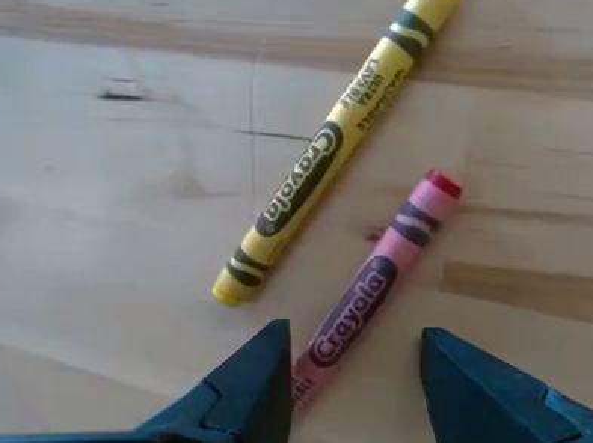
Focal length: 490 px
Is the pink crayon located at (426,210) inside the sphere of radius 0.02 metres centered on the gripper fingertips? no
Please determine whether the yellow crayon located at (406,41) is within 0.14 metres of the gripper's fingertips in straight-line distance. yes
